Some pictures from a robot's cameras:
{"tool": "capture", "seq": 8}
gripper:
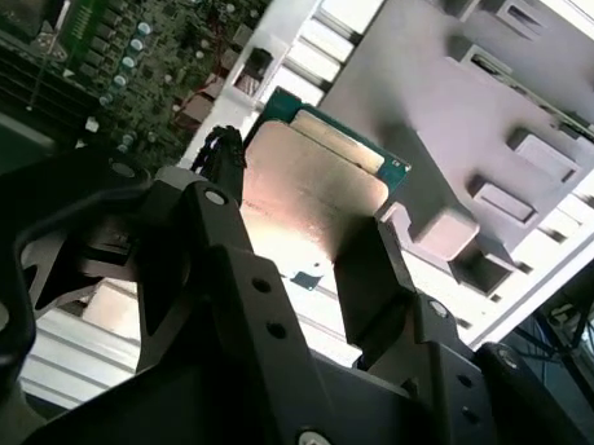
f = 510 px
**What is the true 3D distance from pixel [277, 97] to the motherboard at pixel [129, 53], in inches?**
10.1

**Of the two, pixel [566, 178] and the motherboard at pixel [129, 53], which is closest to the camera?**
motherboard at pixel [129, 53]

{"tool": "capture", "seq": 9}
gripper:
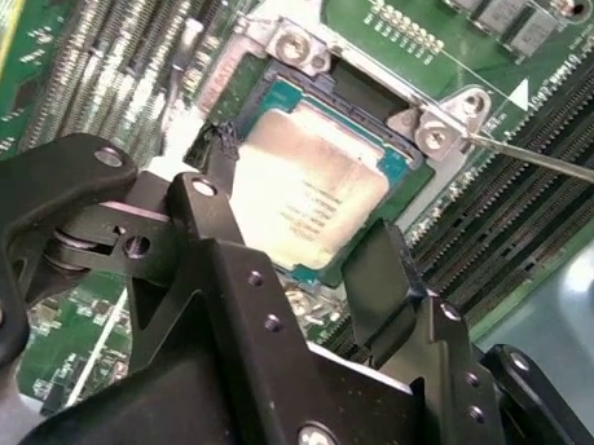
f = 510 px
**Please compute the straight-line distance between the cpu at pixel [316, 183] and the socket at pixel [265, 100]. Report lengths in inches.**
1.1

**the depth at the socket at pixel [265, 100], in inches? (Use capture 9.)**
5.5

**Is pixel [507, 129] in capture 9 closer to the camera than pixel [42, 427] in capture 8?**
No

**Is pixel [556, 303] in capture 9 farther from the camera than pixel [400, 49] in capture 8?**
No

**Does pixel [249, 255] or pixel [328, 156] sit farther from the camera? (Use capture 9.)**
pixel [328, 156]

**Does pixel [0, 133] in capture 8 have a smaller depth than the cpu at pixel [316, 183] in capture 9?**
No

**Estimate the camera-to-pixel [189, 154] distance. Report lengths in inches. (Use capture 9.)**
5.9

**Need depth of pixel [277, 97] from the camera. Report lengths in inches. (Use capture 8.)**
5.5

